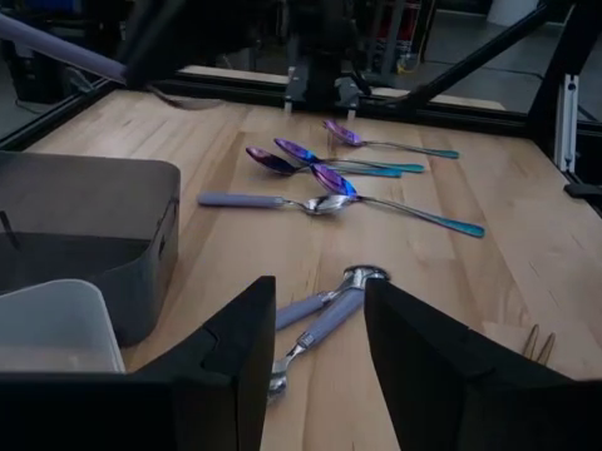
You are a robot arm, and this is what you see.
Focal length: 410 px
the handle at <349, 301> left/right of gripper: Right.
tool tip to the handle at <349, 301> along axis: 0.20 m.
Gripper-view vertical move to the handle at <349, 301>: Down.
